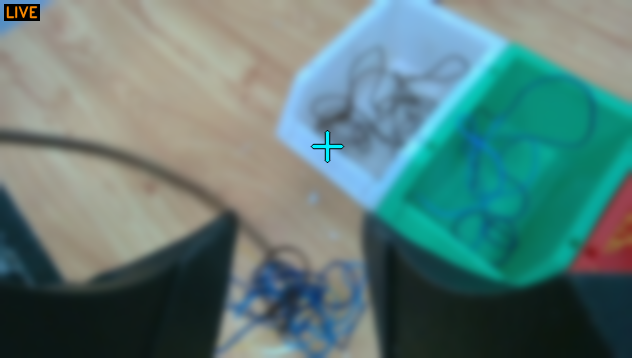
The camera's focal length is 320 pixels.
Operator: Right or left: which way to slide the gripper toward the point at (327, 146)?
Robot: Right, I think.
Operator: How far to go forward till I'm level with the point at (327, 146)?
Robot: 125 mm more.
